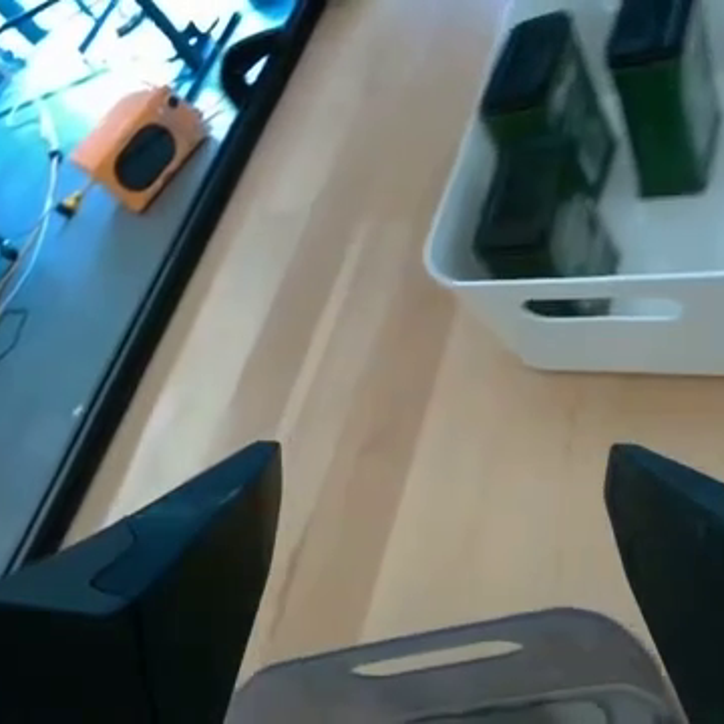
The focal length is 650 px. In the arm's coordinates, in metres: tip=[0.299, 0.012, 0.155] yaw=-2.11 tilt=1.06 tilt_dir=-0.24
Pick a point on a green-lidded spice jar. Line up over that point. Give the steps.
Green-lidded spice jar: pixel (544, 240)
Where the gripper would land: (632, 672)
Error right in the picture ≈ 0.014 m, after correcting for the viewing angle (in raw pixels, the point is left of the landing spot)
Error up in the picture ≈ 0.131 m
Picture right, in the arm's axes = (cos(yaw), sin(yaw)) = (cos(-2.11), sin(-2.11)) = (-0.513, -0.858)
Picture up, in the arm's axes = (-sin(yaw), cos(yaw)) = (0.858, -0.513)
Move = error right × picture right + error up × picture up = 0.014 × (-0.513, -0.858) + 0.131 × (0.858, -0.513) = (0.105, -0.079) m
Target = tip + move = (0.299, 0.012) + (0.105, -0.079) = (0.404, -0.067) m
Length of the move = √(0.105² + (-0.079)²) = 0.131 m
Lined up before moving (within 0.02 m)? 0.131 ≥ 0.02, so no
